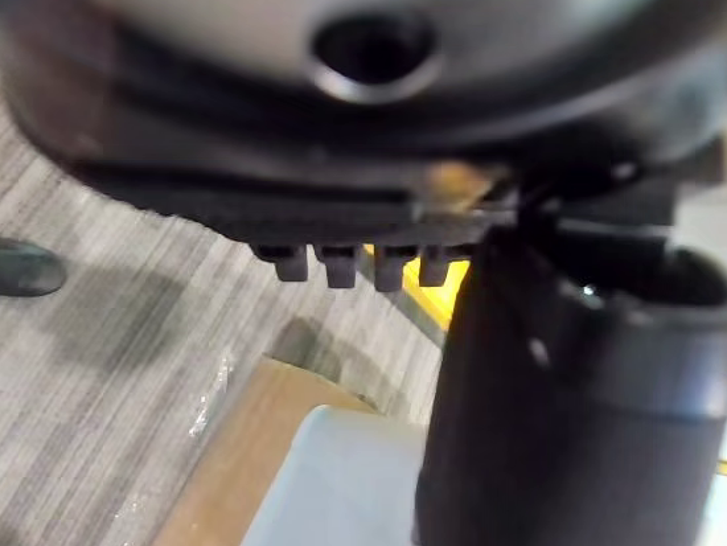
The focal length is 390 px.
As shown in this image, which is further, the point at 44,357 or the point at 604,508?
the point at 44,357

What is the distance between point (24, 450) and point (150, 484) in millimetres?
198

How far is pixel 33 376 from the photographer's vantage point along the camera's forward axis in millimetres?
552

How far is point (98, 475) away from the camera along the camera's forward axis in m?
0.61

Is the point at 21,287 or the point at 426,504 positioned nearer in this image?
the point at 426,504

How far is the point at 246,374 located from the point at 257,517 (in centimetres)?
28.1

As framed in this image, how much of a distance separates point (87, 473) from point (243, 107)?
76.8cm

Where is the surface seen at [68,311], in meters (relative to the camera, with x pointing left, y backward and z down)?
(0.425, -0.578, 0.056)

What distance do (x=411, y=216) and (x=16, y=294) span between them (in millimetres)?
662

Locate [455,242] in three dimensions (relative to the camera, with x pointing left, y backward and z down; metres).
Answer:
(-0.019, -0.083, -0.006)

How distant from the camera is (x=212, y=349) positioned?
72.8cm

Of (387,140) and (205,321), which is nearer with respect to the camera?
(387,140)

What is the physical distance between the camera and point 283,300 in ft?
2.72

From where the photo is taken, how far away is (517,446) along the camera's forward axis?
0.05 m

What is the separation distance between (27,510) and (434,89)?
79.1 centimetres

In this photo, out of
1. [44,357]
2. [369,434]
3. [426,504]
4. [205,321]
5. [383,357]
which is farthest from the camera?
[383,357]

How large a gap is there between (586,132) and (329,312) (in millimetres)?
891

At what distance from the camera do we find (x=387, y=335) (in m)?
1.09

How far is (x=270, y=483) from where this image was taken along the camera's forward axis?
0.53 m

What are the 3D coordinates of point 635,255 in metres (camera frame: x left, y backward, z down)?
(-0.033, -0.047, -0.002)

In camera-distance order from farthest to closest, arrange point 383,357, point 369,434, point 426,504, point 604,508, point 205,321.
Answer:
point 383,357 → point 205,321 → point 369,434 → point 426,504 → point 604,508

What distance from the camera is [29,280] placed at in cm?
54.5

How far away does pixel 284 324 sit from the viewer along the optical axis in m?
0.84
